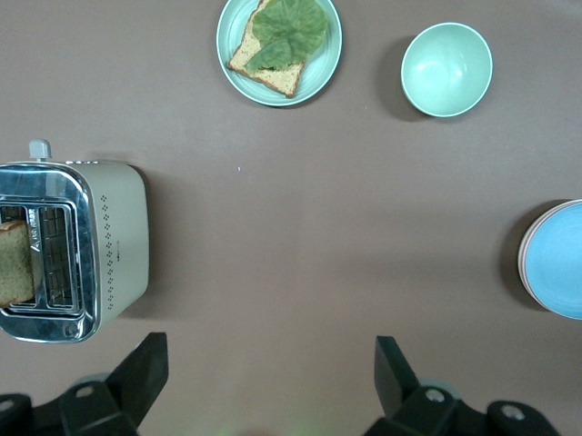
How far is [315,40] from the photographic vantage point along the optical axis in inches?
21.50

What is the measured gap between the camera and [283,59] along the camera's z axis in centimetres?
54.6

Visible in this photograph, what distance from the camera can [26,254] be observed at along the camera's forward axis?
0.47 meters

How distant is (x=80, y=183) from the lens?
0.45 m

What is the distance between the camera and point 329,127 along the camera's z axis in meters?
0.59

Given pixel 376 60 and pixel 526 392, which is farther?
pixel 526 392

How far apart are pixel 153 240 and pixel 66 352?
0.30m

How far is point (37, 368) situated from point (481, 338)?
2.812 ft

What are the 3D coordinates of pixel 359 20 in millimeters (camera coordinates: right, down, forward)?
(106, -325, 563)

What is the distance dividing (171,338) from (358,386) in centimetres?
37.0

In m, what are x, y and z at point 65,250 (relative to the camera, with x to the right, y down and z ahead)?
(-0.313, 0.039, 0.480)

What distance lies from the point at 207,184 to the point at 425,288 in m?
0.43

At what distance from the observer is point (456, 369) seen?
65.5 centimetres

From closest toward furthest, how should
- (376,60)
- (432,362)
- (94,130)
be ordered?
1. (376,60)
2. (94,130)
3. (432,362)

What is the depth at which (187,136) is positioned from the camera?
606 mm

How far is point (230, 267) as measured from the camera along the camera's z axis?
0.64 m

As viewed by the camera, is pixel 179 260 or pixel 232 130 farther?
pixel 179 260

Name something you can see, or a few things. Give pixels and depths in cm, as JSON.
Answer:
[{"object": "blue plate", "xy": [556, 263], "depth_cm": 58.7}]
